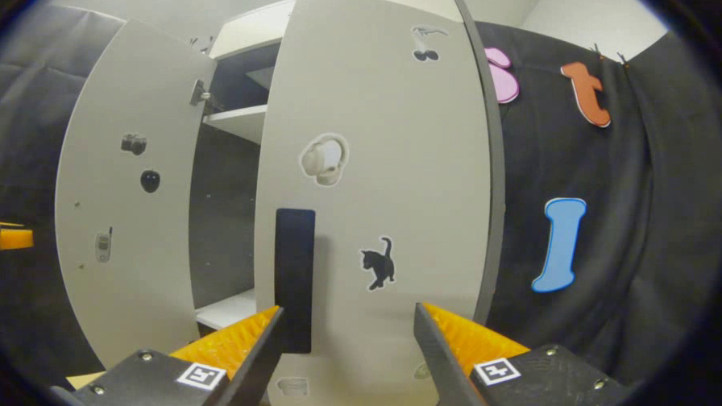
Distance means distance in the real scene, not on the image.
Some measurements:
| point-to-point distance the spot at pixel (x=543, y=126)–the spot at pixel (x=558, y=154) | 9.8 centimeters |
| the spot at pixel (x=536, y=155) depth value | 58.5 centimeters |
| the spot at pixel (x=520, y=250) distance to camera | 60.3 centimeters |
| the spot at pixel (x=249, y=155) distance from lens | 59.0 centimeters |
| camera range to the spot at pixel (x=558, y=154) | 56.9 centimeters |
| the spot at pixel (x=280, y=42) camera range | 38.2 centimeters |
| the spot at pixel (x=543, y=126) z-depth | 57.6 centimeters |
